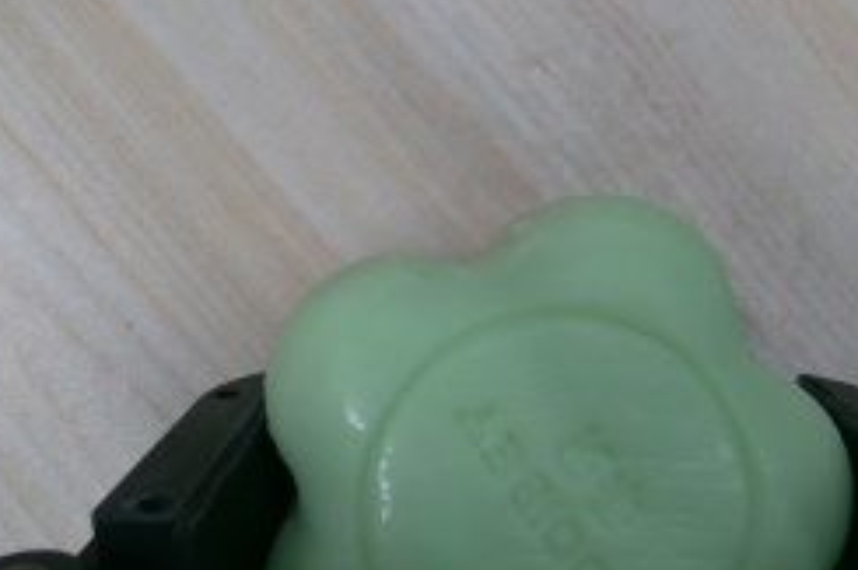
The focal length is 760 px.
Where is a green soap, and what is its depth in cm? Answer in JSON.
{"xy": [572, 477], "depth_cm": 6.4}
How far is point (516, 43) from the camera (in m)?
0.110
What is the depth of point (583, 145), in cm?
11.1
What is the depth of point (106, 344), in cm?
10.6
